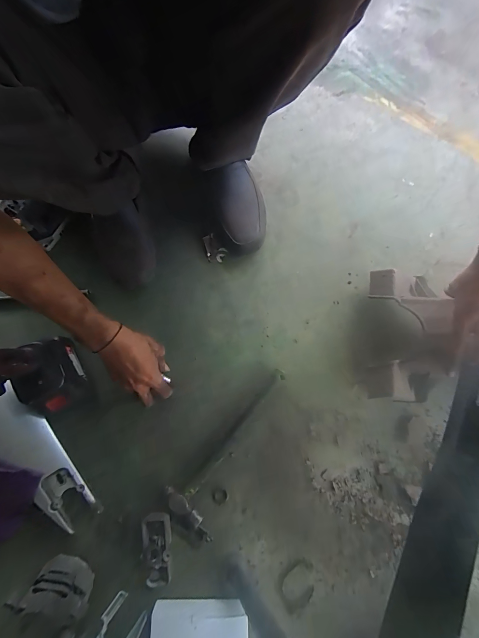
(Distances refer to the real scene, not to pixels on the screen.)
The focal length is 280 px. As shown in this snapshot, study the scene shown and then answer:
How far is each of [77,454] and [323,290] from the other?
0.513 metres

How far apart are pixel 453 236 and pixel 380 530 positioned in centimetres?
55.3

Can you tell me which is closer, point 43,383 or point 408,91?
point 43,383

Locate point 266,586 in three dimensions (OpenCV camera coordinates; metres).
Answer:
(0.042, 0.421, 0.440)

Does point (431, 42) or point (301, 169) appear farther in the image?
point (431, 42)

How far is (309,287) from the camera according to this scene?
0.540m

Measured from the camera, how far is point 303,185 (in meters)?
0.576

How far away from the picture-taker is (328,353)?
510mm

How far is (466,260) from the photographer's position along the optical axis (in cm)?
53.0

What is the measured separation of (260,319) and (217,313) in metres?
0.083

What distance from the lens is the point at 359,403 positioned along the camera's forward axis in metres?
0.495

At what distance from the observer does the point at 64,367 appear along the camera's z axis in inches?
17.28

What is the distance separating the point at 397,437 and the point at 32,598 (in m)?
0.599

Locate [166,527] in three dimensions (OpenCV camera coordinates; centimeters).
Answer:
(-11.5, 32.8, 43.8)

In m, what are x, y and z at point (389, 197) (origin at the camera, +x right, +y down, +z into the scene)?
(0.308, -0.250, 0.572)

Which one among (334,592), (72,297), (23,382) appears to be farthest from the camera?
(334,592)

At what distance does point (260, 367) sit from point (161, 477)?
0.803ft

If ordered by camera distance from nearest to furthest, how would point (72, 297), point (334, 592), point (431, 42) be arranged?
point (72, 297)
point (334, 592)
point (431, 42)

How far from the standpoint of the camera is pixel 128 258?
0.514 meters

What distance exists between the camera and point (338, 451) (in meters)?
0.483

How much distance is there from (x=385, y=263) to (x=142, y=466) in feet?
1.884

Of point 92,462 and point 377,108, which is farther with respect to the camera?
point 377,108

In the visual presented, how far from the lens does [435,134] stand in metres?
0.604
